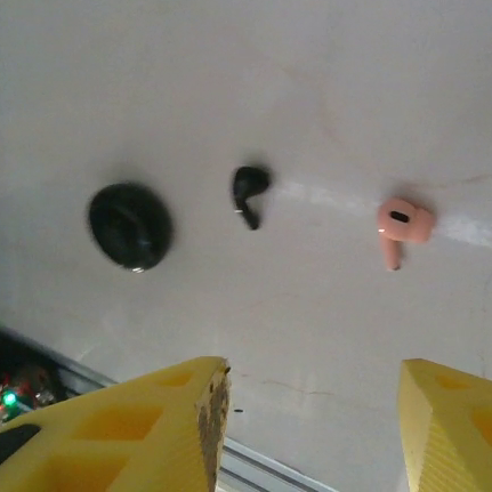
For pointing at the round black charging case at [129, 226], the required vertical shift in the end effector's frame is down.
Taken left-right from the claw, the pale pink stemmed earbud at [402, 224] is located 3.3 centimeters right.
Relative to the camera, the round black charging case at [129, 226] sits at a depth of 22.6 centimeters.
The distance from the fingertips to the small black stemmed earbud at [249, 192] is 11.2 centimeters.
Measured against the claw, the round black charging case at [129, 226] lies left.
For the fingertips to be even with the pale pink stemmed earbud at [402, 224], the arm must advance 7.9 centimeters.
